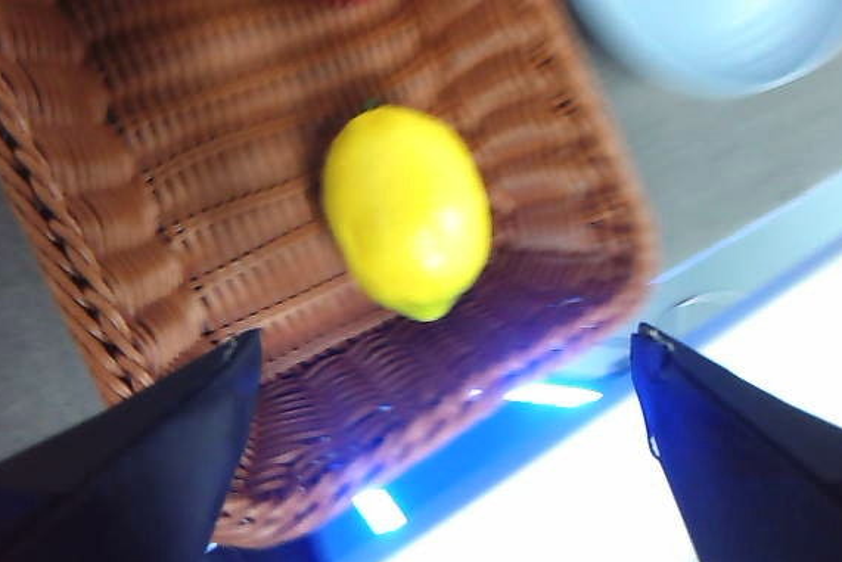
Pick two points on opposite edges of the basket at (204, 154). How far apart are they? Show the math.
Physical size ≈ 20.0 cm
Edges: (40, 264), (577, 41)
Size in pixels = √((577 − 40)² + (264 − 41)²) = 581 px
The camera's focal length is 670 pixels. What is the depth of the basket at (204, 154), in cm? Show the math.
Depth = focal length × physical size / size in pixels = 670 × 20.0 / 581 = 23.1 cm
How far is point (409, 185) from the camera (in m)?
0.229
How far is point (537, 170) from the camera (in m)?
0.280
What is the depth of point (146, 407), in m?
0.096
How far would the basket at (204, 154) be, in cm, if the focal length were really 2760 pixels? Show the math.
Depth = focal length × physical size / size in pixels = 2760 × 20.0 / 581 = 95.0 cm
